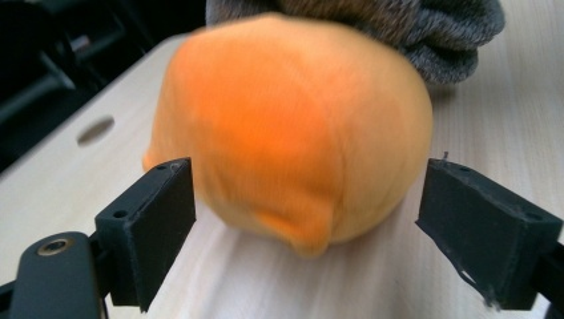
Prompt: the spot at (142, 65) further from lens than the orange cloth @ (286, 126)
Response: yes

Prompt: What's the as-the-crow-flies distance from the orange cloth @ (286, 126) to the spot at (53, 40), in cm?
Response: ~152.7 cm

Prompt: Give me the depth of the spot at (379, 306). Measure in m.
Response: ~0.128 m

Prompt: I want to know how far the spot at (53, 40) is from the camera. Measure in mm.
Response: ~1191 mm

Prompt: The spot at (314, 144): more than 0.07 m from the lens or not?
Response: yes

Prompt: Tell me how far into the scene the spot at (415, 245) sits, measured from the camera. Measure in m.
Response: ~0.141 m

